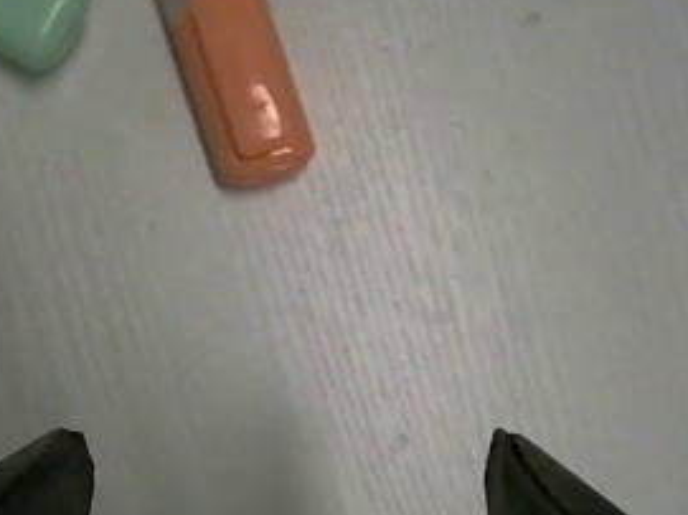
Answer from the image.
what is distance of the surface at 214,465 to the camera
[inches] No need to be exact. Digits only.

9

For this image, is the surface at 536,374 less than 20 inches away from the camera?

yes

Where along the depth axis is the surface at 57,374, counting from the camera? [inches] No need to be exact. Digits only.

9

